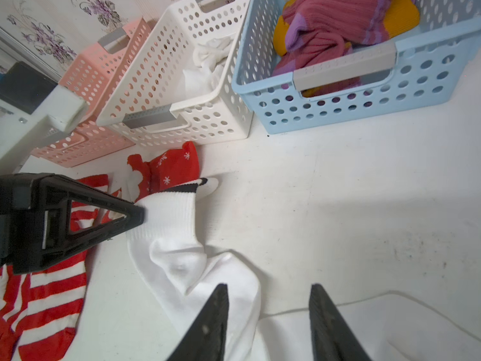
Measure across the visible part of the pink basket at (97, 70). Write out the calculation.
Real size ≈ 31.9 cm
Edges: (76, 165), (132, 21)
Size in the image = √((132 - 76)² + (165 - 21)²) = 155 px
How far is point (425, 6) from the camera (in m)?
0.252
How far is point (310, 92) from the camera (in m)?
0.241
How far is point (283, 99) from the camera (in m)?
0.221
